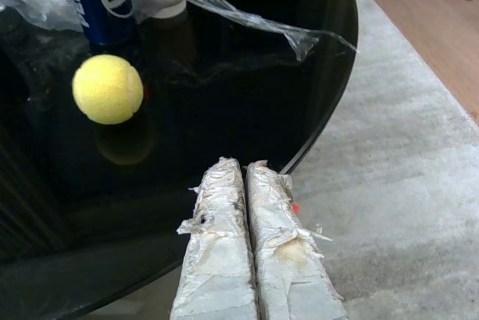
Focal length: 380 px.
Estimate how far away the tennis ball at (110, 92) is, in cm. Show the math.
Real size ≈ 6.4 cm
Opposite edges: (82, 64), (132, 114)
Apparent size = √((132 - 82)² + (114 - 64)²) = 71 px
Depth = focal length × real size / apparent size = 380 × 6.4 / 71 = 34.3 cm
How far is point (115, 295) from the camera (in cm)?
29.0
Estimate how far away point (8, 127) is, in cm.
39.6
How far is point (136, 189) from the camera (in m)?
0.341
